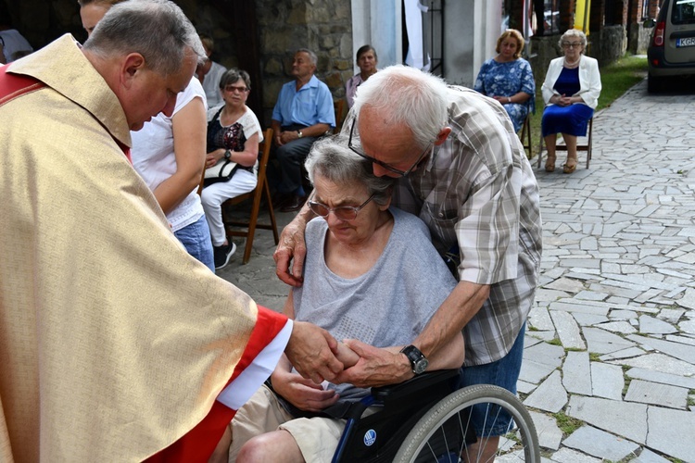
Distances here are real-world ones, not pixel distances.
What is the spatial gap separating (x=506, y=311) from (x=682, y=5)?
521 inches

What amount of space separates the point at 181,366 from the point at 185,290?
0.15 metres

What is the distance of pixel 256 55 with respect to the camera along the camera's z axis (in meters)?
7.02

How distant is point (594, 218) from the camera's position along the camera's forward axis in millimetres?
6199

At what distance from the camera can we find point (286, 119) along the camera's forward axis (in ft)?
21.9

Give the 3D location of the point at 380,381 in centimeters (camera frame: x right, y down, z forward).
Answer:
(9, 42, 191)

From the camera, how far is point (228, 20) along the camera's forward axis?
278 inches

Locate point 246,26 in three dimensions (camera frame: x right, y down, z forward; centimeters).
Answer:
(-103, -208, 697)

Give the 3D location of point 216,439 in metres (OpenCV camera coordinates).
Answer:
(-0.30, 0.48, 1.57)

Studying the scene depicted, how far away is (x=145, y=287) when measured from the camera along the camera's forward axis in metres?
1.32

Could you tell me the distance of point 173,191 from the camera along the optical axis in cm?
251

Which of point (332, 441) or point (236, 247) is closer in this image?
point (332, 441)

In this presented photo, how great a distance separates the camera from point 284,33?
22.4 feet

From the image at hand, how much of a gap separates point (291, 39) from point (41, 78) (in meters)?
5.68

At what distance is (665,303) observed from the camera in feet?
14.0

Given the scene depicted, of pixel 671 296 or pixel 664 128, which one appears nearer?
pixel 671 296

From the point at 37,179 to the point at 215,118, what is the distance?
14.4 feet

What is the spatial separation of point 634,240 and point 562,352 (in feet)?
7.16

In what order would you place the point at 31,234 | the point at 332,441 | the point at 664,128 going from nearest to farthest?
the point at 31,234, the point at 332,441, the point at 664,128

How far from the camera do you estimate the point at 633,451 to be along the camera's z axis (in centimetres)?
285

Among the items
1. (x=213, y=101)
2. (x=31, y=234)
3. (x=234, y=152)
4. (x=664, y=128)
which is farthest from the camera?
(x=664, y=128)

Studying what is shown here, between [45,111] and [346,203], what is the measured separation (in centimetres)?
100

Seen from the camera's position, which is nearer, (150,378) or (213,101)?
(150,378)
